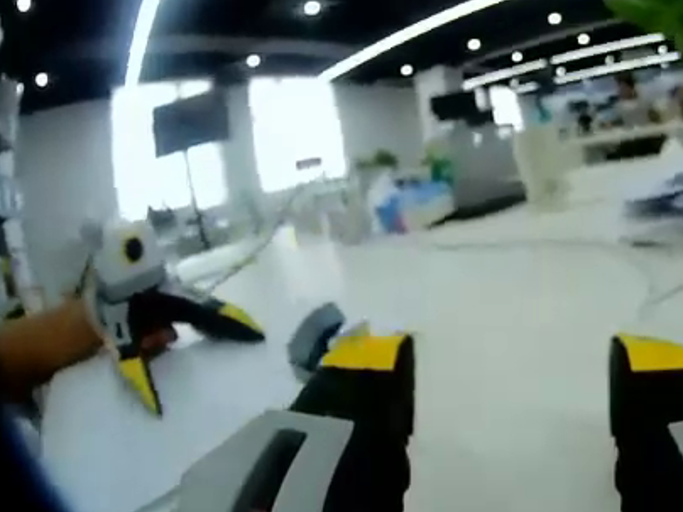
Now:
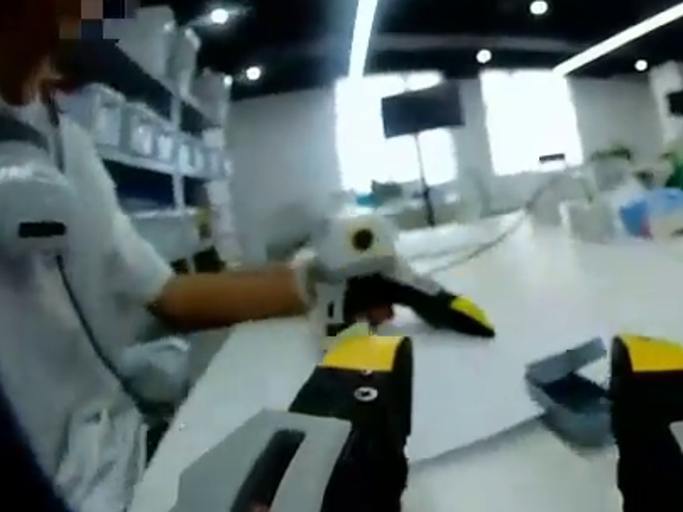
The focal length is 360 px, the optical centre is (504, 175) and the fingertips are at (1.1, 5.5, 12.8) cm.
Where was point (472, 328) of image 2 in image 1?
[245, 334]
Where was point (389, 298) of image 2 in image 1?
[169, 316]
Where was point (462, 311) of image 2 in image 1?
[231, 317]
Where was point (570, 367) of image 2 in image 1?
[320, 341]
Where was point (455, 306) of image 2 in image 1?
[224, 313]
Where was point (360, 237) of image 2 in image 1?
[131, 247]
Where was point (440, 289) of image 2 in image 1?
[209, 297]
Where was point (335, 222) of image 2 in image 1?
[107, 231]
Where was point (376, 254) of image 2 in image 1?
[147, 265]
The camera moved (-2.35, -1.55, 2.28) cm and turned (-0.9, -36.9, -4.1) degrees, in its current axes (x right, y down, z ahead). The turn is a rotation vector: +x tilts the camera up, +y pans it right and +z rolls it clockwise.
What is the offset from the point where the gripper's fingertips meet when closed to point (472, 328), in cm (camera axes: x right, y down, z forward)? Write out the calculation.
In image 1: (245, 334)
Lens distortion: too large to triangulate
Depth by eye ≈ 28.7 cm
Right of the camera ≈ -2.7 cm
Down from the camera ≈ 13.1 cm
Offset = (right, down, depth) - fingertips = (-2.7, 13.1, 28.7) - (1.1, 5.5, 12.8) = (-3.8, 7.6, 15.9) cm
Between the fingers? no
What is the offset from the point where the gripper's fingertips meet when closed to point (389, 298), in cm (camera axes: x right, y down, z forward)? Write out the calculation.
In image 1: (169, 316)
Lens distortion: too large to triangulate
Depth by eye ≈ 31.5 cm
Right of the camera ≈ -10.9 cm
Down from the camera ≈ 11.7 cm
Offset = (right, down, depth) - fingertips = (-10.9, 11.7, 31.5) - (1.1, 5.5, 12.8) = (-12.0, 6.2, 18.7) cm
Between the fingers? no
